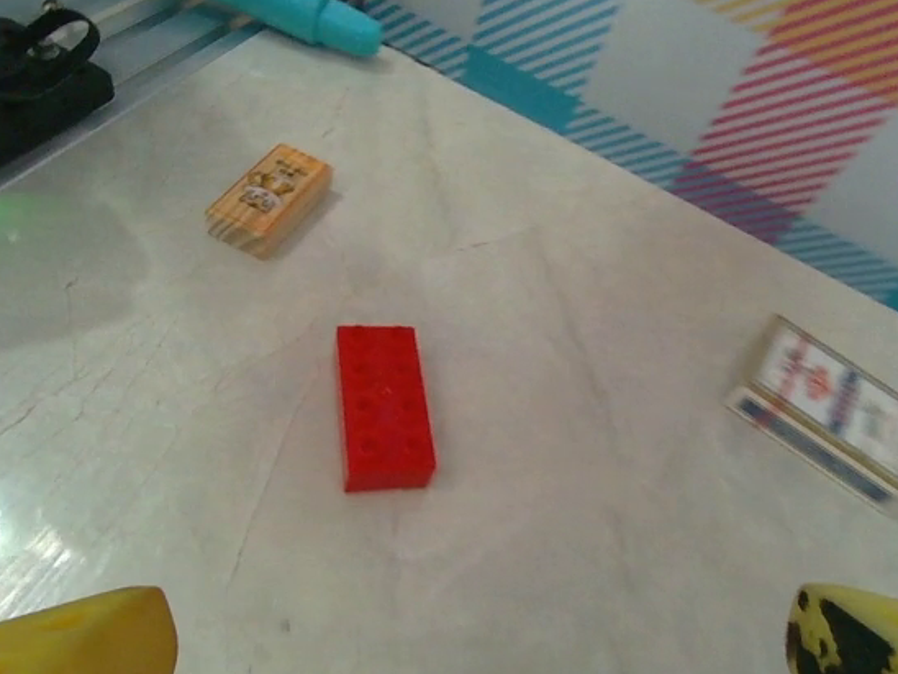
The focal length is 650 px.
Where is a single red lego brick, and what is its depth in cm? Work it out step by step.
Position in the image: (385, 405)
Opposite edges: (381, 326), (391, 490)
Size in pixels = √((391 − 381)² + (490 − 326)²) = 164 px
True size ≈ 6.4 cm
Distance = focal length × true size / size in pixels = 650 × 6.4 / 164 = 25.4 cm
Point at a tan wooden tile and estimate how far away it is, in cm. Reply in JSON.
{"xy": [267, 199], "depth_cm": 28.7}
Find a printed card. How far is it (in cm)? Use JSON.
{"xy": [833, 407], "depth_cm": 30.1}
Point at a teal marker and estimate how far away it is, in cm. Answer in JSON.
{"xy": [292, 10], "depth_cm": 36.3}
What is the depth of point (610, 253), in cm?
34.9
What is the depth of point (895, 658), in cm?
7.2
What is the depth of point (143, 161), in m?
0.299
